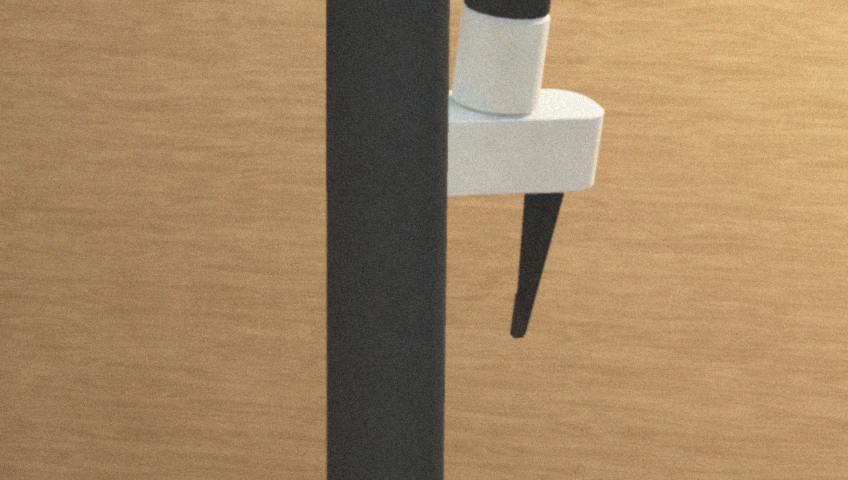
[request] Straight-line distance, the spot at pixel (831,104) to the spot at pixel (62,220)? In feet, please.
[reply] 5.3 ft
[request] What depth does the camera see the spot at pixel (747,125) at? In feet, please.
[reply] 13.4 ft
[request] How much deeper does the spot at pixel (831,104) sit in the image than the spot at pixel (435,429)? In feet, please.
[reply] 10.5 ft
[request] Along the viewing direction, how far away is the spot at pixel (62,220)? In feet, please.
[reply] 14.7 ft
[request] Find the distance between the spot at pixel (172,413) and the camera. In feet, please.
[reply] 14.6 ft
[request] What's the depth of the spot at pixel (19,357) in this frame? In feet, please.
[reply] 14.9 ft
